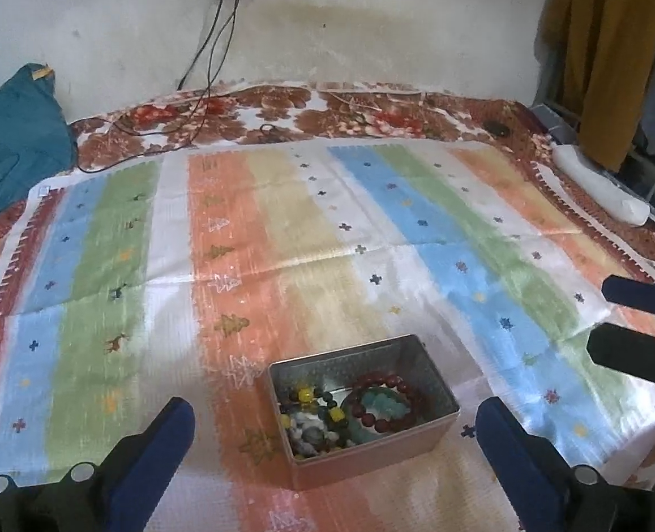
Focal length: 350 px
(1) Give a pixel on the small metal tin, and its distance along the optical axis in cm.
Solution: (433, 373), 28 cm
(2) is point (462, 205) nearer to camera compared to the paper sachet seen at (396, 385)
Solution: not in view
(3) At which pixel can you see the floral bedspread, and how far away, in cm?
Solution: (328, 113), 92 cm
